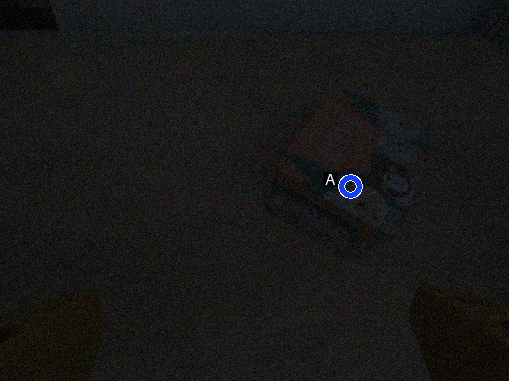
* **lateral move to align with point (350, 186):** 4 inches to the right
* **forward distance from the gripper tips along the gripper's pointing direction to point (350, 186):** 8 inches
